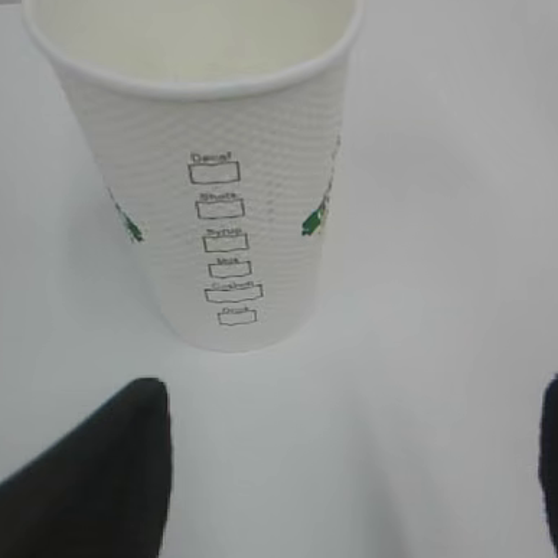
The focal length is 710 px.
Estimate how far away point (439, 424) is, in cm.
22.8
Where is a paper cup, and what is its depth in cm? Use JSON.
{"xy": [205, 136], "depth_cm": 16.4}
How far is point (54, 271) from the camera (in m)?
0.271
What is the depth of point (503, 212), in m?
0.299
